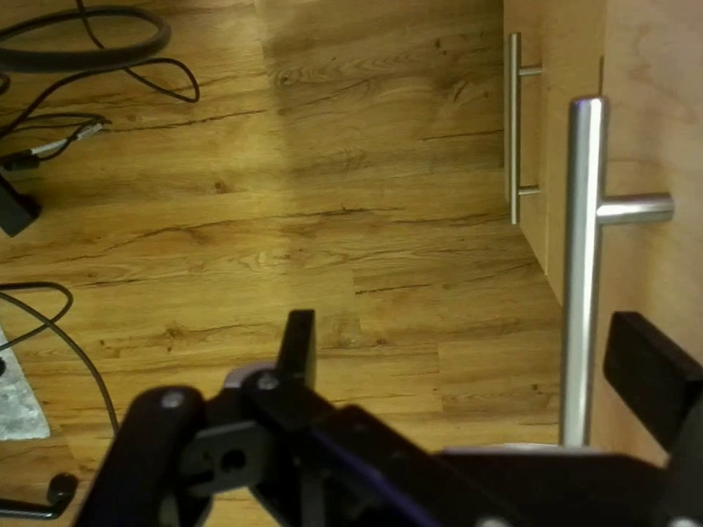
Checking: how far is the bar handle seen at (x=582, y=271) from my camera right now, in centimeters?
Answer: 17.9 cm.
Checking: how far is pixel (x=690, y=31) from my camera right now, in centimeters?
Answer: 14.8 cm.
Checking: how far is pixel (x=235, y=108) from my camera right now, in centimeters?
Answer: 91.2 cm.
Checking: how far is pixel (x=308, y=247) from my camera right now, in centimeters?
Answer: 100.7 cm.
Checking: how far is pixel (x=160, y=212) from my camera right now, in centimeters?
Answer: 101.0 cm.
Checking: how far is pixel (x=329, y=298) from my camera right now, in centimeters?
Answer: 104.9 cm.
